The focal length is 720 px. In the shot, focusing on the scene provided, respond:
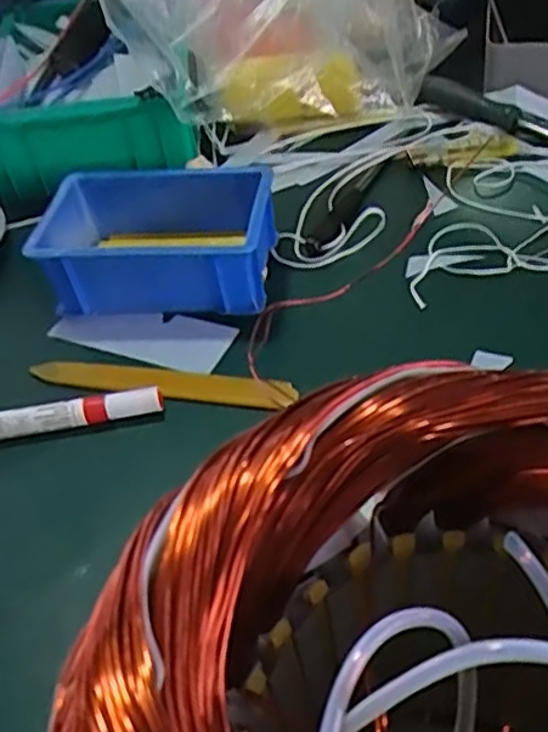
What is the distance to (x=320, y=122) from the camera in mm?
633

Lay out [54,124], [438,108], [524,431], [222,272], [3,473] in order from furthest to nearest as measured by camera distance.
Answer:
[438,108] → [54,124] → [222,272] → [3,473] → [524,431]

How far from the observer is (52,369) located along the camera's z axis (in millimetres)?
449

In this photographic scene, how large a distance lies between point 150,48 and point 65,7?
0.666 ft

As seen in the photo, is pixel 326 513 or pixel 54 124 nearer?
pixel 326 513

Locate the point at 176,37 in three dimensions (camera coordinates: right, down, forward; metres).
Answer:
(-0.074, -0.253, 0.578)

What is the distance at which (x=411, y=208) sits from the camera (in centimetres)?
54.2

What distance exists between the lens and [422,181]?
1.861 feet

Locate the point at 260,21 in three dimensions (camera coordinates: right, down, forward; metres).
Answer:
(-0.008, -0.240, 0.519)

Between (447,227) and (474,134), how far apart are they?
12.1 centimetres

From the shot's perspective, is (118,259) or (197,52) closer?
(118,259)

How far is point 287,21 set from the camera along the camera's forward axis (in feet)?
1.73

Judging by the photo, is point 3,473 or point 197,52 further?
point 197,52

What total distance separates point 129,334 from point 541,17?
414mm

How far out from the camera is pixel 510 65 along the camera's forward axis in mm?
593

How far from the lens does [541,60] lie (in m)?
0.58

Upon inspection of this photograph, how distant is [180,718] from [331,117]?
585 millimetres

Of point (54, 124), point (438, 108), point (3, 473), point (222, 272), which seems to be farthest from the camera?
point (438, 108)

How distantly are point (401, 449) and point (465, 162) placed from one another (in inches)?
18.69

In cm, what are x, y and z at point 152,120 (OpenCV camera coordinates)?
(-9.0, -18.4, 56.4)

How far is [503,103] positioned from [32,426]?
1.422ft

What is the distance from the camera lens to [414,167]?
22.43 inches

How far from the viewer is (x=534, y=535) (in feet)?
0.53
